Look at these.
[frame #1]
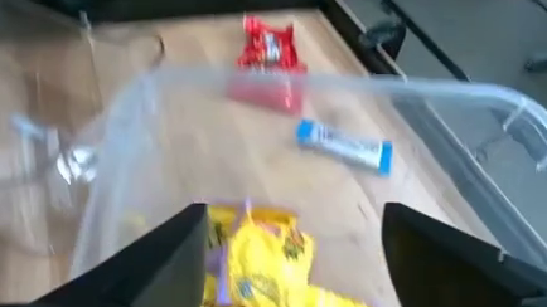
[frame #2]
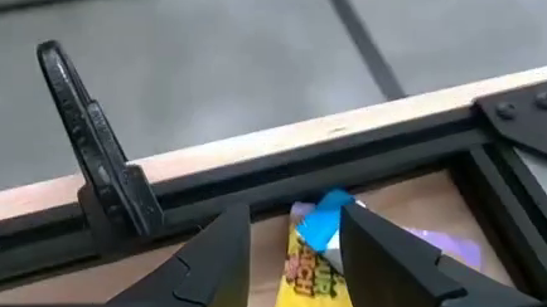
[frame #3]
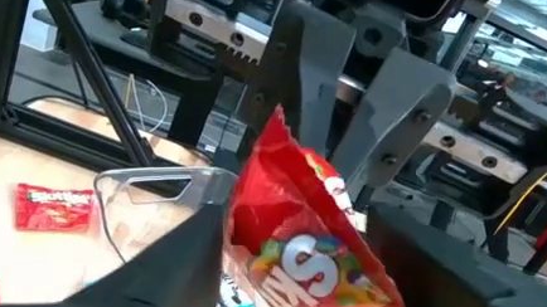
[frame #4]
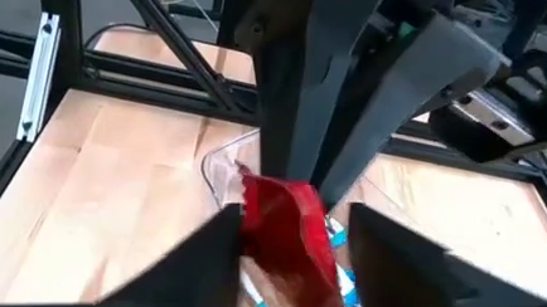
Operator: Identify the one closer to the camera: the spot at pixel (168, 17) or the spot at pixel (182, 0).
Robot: the spot at pixel (168, 17)
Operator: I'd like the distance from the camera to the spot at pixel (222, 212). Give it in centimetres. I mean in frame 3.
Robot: approx. 10.1 cm
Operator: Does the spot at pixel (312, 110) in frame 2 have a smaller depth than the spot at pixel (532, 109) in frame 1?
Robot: no
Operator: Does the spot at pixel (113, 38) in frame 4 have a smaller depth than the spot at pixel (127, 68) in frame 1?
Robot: no
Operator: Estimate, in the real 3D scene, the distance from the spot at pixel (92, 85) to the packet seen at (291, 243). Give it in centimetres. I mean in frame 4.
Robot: approx. 53.4 cm
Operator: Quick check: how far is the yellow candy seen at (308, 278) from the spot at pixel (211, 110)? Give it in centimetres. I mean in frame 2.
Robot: approx. 115.6 cm
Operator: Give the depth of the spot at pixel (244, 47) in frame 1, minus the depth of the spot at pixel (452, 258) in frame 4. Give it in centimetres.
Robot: 42.2 cm
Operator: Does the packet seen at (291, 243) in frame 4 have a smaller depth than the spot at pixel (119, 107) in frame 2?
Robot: yes
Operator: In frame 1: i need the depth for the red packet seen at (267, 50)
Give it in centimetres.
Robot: approx. 47.4 cm
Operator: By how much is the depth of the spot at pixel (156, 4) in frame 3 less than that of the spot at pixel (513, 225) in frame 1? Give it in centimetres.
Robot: 18.5 cm
